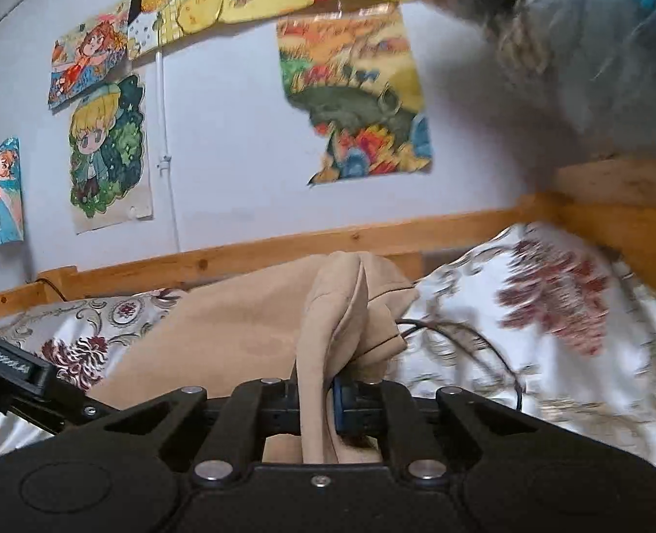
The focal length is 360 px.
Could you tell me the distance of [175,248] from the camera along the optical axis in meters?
0.730

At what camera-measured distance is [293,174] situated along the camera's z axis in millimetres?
681

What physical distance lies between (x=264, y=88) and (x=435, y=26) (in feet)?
1.226

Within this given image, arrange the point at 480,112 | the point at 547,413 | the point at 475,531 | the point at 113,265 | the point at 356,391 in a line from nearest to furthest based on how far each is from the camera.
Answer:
the point at 475,531 < the point at 356,391 < the point at 547,413 < the point at 480,112 < the point at 113,265

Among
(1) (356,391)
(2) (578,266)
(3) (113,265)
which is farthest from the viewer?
(3) (113,265)

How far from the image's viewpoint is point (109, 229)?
744mm

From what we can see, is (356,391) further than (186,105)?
No

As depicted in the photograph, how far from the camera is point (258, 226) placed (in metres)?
0.701

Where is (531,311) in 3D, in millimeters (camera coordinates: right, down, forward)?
(220, 47, 347)

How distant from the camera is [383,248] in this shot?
1.990 feet

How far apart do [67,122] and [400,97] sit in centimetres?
83.0

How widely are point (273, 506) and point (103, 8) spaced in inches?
45.51

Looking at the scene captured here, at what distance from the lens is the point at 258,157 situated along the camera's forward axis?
685 mm

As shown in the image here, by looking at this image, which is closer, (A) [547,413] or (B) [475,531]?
(B) [475,531]

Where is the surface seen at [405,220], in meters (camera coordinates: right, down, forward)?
(0.132, -0.079, 0.609)

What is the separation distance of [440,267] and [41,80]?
1.187 meters

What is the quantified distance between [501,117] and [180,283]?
0.704 metres

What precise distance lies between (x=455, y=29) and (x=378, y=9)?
16.3 cm

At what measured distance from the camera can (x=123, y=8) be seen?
2.161 ft

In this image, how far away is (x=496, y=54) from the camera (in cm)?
47.3

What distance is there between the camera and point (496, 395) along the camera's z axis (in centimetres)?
29.8

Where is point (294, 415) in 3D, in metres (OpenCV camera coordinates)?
(-0.009, 0.039, 0.090)

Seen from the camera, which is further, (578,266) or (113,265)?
(113,265)
